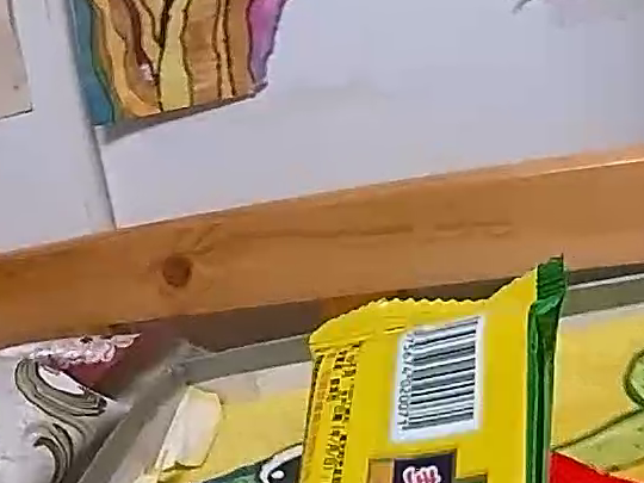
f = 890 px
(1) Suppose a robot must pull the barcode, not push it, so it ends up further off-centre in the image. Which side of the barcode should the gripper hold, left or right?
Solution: right
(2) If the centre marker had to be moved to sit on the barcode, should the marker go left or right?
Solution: right
